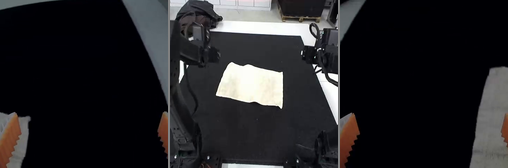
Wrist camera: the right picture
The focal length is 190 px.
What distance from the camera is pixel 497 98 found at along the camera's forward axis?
270 millimetres

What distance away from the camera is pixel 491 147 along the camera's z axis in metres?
0.230

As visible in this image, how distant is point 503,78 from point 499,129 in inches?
3.46

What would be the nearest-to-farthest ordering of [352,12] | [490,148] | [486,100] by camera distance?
[490,148] < [486,100] < [352,12]

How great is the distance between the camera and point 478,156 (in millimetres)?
226

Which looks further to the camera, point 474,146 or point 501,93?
point 501,93

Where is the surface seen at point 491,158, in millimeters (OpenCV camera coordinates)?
(87, 97, 221)

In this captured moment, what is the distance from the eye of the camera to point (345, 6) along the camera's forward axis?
539 millimetres

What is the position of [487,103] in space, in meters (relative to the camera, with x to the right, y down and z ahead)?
(0.093, 0.028, 0.269)

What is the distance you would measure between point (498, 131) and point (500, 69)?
0.106 m

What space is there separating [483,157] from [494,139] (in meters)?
0.031

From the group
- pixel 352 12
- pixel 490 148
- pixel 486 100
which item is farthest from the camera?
pixel 352 12

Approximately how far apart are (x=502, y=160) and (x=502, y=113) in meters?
0.071

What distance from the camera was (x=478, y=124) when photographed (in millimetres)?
251

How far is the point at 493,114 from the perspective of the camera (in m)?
0.257

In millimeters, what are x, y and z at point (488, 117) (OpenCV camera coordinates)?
(90, 47, 255)

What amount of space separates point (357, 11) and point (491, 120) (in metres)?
0.466

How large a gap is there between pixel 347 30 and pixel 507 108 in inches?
15.45

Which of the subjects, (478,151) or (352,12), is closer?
(478,151)

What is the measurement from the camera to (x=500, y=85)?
0.282 m

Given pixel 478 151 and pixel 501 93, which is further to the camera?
pixel 501 93

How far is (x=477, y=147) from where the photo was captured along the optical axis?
23.3cm

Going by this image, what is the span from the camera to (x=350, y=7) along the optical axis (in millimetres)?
529
